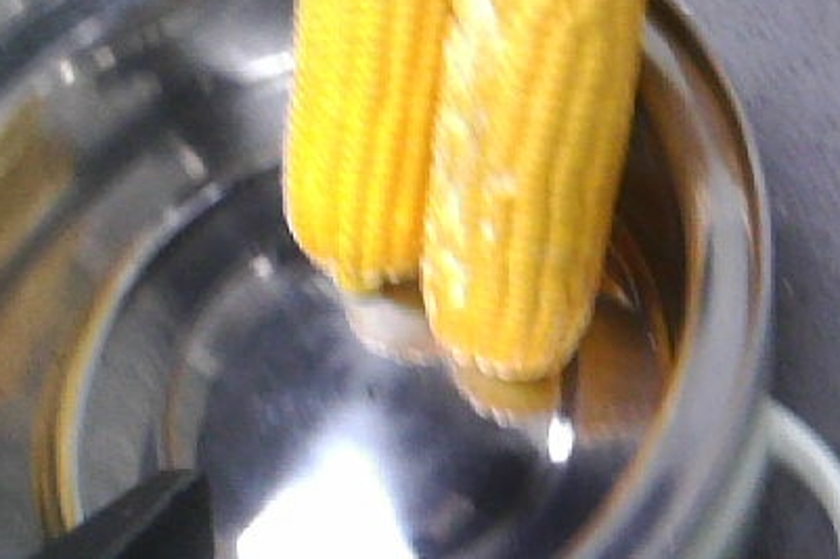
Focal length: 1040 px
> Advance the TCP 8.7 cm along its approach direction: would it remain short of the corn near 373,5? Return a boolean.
true
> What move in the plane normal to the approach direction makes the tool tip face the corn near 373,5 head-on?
left 4.5 cm; up 4.4 cm
